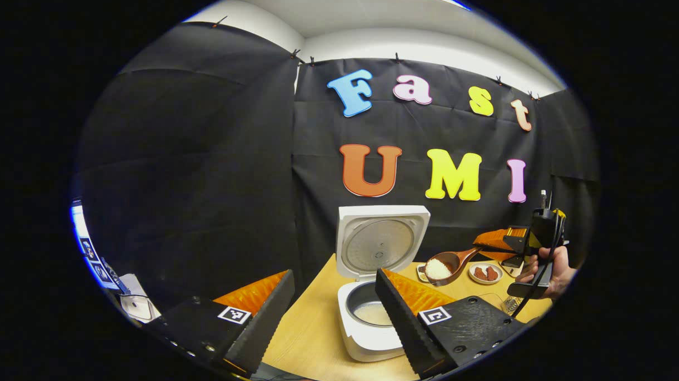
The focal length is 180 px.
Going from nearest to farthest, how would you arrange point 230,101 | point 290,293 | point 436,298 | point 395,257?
1. point 436,298
2. point 290,293
3. point 395,257
4. point 230,101

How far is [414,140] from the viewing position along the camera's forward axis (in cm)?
81.6

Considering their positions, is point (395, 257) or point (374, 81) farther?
point (374, 81)

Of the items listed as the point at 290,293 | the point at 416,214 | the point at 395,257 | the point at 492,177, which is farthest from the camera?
the point at 492,177

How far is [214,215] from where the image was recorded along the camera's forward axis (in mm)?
544

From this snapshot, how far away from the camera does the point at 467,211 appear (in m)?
0.766

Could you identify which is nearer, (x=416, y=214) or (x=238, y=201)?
(x=416, y=214)

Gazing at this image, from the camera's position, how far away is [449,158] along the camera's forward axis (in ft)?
2.561

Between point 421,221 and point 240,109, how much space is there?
795 mm

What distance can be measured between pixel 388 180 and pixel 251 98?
2.612ft

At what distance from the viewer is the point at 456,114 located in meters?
0.725

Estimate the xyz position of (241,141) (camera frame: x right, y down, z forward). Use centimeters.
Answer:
(-40.2, -23.4, 62.7)

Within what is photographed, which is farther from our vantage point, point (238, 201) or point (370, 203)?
point (370, 203)

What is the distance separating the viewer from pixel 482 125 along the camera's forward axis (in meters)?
0.682

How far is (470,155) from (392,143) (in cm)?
44.5

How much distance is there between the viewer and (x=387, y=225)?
37.9 centimetres

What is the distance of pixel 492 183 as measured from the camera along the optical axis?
71.5cm

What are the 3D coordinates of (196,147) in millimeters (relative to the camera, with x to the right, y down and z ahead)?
(-501, -175, 456)

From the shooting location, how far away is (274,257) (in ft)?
2.639

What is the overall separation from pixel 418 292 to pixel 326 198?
2.723 ft

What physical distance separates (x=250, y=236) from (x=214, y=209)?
0.728 ft

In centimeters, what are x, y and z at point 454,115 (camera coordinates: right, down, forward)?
(62.1, -46.8, 73.1)

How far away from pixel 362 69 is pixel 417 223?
0.992 metres
